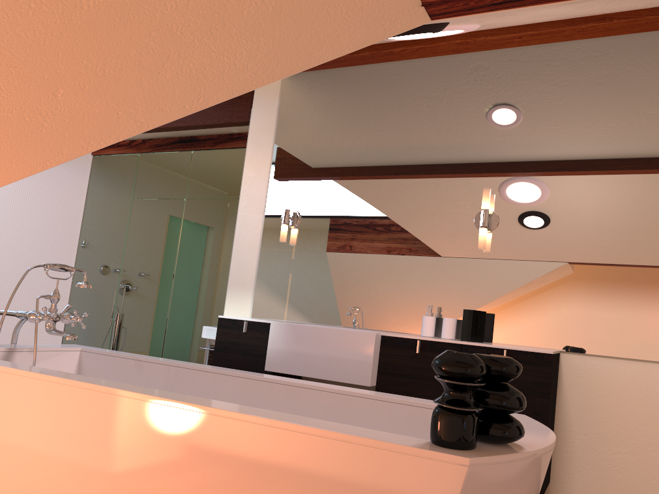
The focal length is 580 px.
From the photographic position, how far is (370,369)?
285cm

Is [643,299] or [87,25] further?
[643,299]

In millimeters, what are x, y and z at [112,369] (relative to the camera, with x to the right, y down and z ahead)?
(-961, 541, 2539)

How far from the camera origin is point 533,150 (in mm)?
3139

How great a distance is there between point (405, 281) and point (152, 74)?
2.40m

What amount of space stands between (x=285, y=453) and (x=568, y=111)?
2.55 meters

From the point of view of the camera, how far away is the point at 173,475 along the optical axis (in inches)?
57.7

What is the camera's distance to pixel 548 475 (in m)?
2.74

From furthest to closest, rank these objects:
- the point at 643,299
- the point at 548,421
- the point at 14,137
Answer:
1. the point at 643,299
2. the point at 548,421
3. the point at 14,137

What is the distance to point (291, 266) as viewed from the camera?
3.66 metres

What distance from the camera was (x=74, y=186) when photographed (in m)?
6.04

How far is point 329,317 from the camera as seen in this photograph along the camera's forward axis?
137 inches

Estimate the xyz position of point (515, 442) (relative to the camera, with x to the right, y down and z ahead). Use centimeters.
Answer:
(45, 47, 137)

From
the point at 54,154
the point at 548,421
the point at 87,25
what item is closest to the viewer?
the point at 87,25

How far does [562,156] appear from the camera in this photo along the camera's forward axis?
307 centimetres

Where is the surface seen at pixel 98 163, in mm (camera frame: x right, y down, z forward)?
(-2457, -888, 6177)

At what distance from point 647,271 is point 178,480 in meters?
2.38

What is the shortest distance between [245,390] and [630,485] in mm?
1903

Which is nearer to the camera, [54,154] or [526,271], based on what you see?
[54,154]

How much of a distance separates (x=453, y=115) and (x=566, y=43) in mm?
697

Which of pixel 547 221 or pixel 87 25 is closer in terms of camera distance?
pixel 87 25

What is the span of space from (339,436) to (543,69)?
2.66 m

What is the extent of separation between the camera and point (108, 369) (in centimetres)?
255
